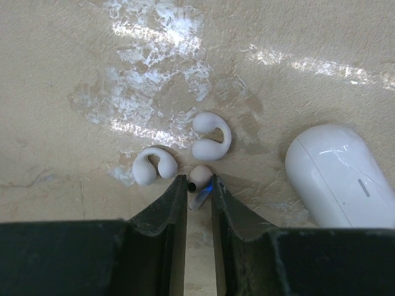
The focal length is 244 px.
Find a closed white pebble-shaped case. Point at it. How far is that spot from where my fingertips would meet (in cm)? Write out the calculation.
Where the fingertips would meet: at (199, 180), depth: about 14.9 cm
Closed white pebble-shaped case: at (339, 175), depth: about 11.2 cm
Ahead = object depth - fingertip depth = 11.2 - 14.9 = -3.7 cm
Right of the fingertips: about 6.6 cm
Down from the fingertips: about -0.7 cm
Total distance = sqrt(ahead^2 + right^2 + down^2) = sqrt((-3.7)^2 + 6.6^2 + (-0.7)^2) = 7.6 cm
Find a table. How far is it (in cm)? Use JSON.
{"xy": [74, 74], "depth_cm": 15.7}
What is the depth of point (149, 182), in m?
0.15
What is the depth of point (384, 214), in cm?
11.3
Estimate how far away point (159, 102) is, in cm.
14.8
